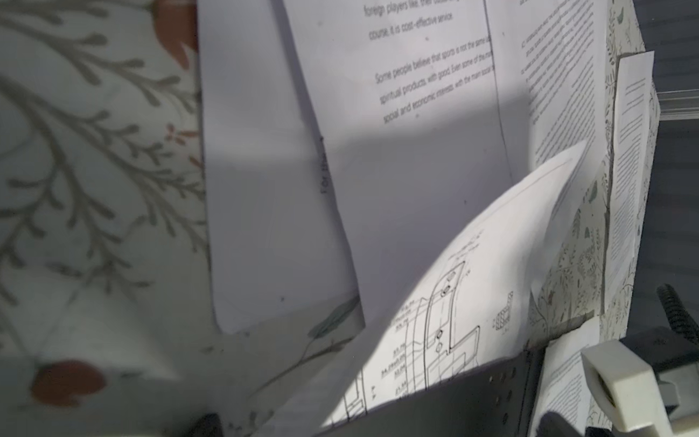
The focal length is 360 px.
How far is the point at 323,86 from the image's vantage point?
0.110m

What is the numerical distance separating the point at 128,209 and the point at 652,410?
0.210 metres

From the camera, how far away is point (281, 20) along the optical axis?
0.099 meters

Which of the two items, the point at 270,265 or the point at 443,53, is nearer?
the point at 270,265

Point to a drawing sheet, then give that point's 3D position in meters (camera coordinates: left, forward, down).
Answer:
(449, 295), at (-0.049, 0.173, 0.035)

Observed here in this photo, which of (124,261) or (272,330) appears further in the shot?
(272,330)

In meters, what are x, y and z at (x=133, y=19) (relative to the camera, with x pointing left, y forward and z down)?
(0.043, 0.078, -0.038)

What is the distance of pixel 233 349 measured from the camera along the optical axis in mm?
100

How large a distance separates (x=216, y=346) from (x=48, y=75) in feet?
0.211

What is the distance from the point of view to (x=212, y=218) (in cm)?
9.3

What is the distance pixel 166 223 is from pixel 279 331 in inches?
1.71

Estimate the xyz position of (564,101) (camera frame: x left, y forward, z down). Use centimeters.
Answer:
(-15.7, 25.4, -8.0)

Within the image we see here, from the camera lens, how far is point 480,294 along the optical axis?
195 millimetres

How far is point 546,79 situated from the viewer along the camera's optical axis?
0.226m

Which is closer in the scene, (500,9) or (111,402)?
(111,402)

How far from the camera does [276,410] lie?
11.2 centimetres

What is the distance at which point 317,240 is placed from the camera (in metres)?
0.115

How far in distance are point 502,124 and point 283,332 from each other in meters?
0.152
